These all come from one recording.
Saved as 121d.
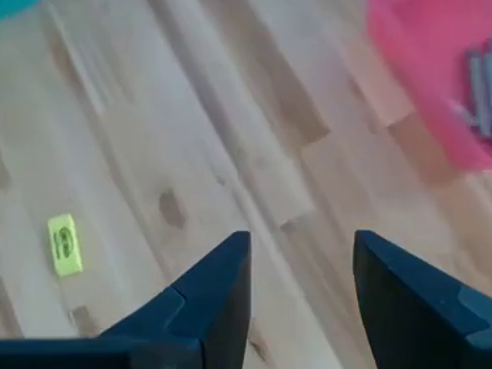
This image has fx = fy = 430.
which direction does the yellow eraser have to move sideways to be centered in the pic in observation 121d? right
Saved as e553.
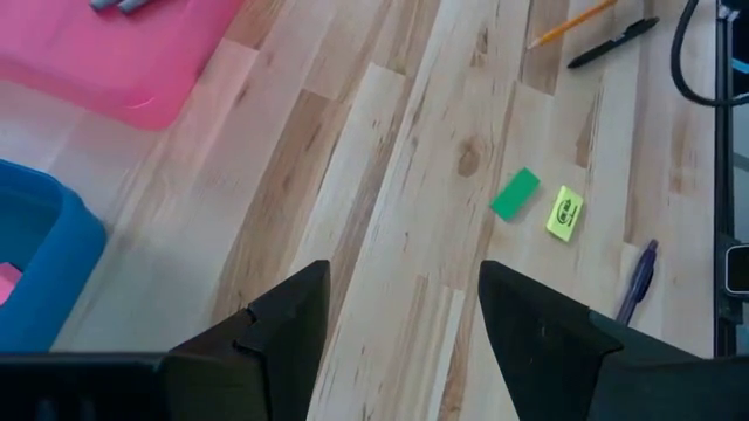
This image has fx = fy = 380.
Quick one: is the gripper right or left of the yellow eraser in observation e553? left
